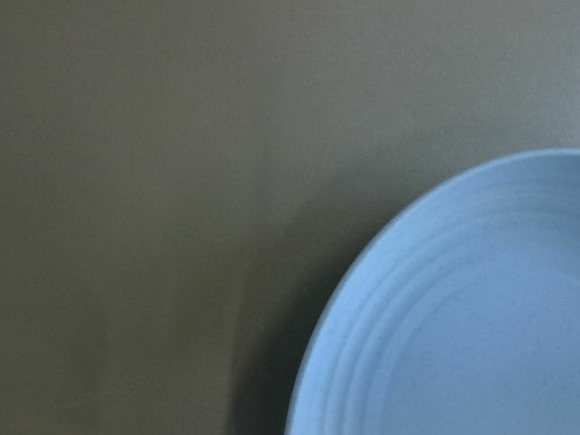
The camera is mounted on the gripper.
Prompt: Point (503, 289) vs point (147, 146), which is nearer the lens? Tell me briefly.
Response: Going with point (147, 146).

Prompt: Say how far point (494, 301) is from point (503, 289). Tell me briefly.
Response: Straight line: 0.6 centimeters.

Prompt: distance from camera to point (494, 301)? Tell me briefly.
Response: Approximately 21.4 centimeters.

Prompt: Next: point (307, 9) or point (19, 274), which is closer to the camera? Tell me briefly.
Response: Looks like point (19, 274).

